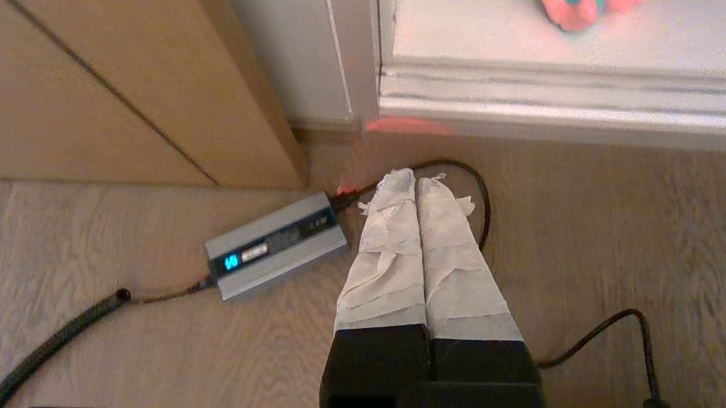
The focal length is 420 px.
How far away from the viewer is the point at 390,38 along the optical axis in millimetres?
712

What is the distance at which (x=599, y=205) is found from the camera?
708mm

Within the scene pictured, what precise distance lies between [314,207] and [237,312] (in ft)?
0.702

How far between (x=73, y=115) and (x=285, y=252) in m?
0.334

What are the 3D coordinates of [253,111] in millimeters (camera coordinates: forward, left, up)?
(490, 127, 107)

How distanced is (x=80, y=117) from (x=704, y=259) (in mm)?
945

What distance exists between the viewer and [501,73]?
71.6 cm

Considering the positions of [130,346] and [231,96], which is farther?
[130,346]

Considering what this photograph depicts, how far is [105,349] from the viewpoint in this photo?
27.25 inches

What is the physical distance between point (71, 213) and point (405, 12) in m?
0.706

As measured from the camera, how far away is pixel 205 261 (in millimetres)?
722

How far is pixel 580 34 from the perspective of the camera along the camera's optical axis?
2.360ft

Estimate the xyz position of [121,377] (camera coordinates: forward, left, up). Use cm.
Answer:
(67.8, 38.7, -27.8)

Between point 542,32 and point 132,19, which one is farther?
point 542,32

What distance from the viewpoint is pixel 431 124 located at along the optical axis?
0.747m

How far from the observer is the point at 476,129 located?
0.743 metres

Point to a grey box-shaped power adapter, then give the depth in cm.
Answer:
[276,245], 67.2 cm

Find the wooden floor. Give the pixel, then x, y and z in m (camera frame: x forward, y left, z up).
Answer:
(636, 237), at (0.687, -0.455, -0.056)
